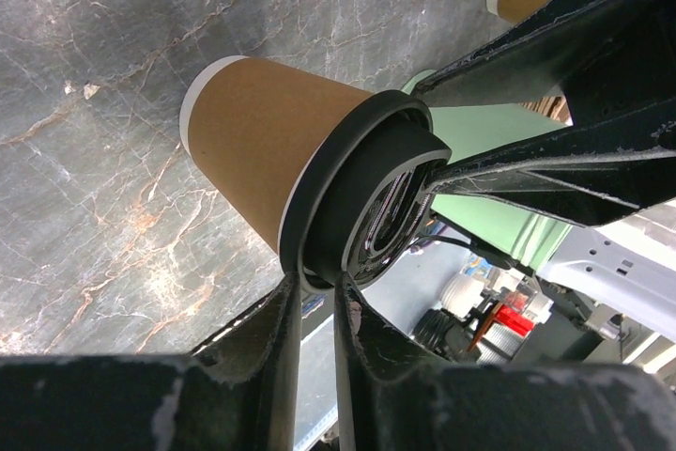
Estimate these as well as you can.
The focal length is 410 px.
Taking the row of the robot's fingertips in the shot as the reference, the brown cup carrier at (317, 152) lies above it.
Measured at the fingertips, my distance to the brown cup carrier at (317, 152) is 4.6 centimeters.
